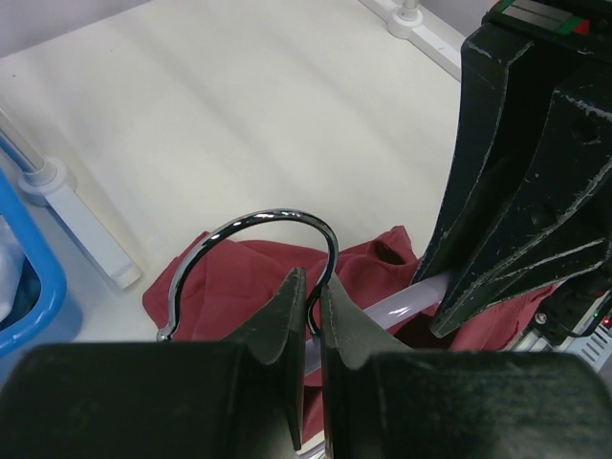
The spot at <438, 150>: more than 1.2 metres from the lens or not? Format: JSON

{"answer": false}

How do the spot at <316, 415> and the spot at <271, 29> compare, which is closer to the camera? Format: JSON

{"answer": "spot at <316, 415>"}

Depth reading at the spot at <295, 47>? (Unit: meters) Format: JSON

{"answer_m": 0.623}

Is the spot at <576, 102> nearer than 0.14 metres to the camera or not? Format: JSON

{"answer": true}

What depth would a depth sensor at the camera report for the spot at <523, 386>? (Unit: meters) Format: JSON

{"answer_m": 0.031}

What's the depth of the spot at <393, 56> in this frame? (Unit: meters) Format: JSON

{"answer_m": 0.635}

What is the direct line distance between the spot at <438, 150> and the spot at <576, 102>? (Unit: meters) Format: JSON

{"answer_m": 0.480}

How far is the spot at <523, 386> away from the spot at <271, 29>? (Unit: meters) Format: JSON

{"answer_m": 0.711}

